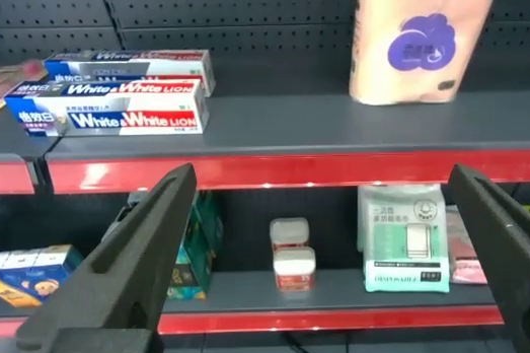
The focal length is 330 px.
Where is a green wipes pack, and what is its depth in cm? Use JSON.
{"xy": [402, 219], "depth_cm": 70.7}
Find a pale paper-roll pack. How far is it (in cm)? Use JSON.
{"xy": [415, 34], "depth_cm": 40.4}
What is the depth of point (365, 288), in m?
0.704
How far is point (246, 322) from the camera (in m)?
0.710
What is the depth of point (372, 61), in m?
0.431
